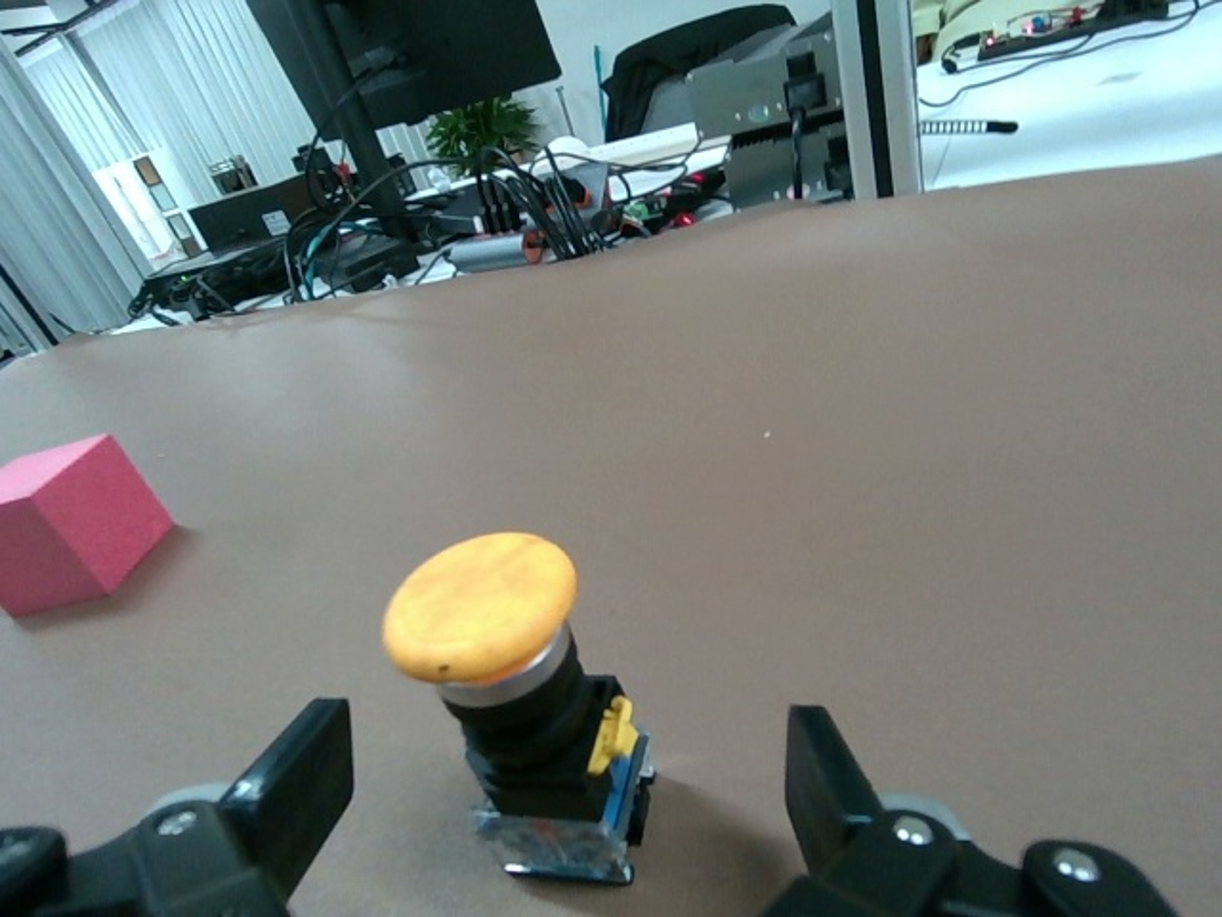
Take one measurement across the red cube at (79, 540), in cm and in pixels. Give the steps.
Real size ≈ 7.8 cm
Edge pixels: (55, 450), (95, 597)
Size in the image = √((95 − 55)² + (597 − 450)²) = 152 px
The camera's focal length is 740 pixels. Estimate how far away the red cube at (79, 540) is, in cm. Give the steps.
Distance from the camera = focal length × real size ÷ size in the image = 740 × 7.8 ÷ 152 = 38.0 cm
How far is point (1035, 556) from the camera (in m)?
0.209
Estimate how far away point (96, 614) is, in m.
0.339
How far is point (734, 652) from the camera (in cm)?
21.2
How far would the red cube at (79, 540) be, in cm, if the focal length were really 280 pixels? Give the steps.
Distance from the camera = focal length × real size ÷ size in the image = 280 × 7.8 ÷ 152 = 14.4 cm
